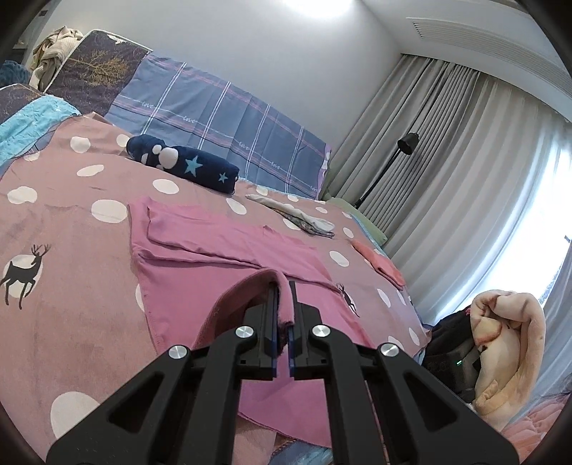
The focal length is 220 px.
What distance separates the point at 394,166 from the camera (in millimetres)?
1416

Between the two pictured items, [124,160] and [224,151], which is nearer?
[124,160]

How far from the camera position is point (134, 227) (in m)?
0.274

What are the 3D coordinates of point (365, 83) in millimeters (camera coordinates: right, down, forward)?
(736, -1322, 1519)

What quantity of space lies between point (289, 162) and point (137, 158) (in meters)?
1.025

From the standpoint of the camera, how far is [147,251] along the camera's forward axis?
253mm

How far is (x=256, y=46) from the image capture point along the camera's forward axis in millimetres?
1032

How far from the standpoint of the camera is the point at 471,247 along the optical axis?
954 millimetres

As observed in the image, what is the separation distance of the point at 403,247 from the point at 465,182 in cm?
63.9

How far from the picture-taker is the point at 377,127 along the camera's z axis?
158.1 centimetres

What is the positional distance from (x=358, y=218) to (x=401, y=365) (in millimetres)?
1389

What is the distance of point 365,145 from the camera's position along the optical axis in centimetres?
165.1

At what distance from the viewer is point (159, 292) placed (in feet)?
0.719

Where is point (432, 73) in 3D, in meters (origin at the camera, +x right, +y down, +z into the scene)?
(1.301, -1.391, 1.189)

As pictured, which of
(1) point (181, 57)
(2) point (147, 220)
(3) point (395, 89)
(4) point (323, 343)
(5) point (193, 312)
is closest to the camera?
(4) point (323, 343)

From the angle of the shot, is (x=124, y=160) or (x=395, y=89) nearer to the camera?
(x=124, y=160)

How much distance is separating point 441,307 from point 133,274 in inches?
58.58

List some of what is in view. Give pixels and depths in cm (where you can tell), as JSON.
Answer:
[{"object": "navy star-printed roll", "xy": [193, 166], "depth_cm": 54.1}, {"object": "bed", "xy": [72, 221]}, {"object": "pink garment", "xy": [222, 261], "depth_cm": 32.0}, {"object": "pale crumpled cloth", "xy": [297, 214], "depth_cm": 70.6}]
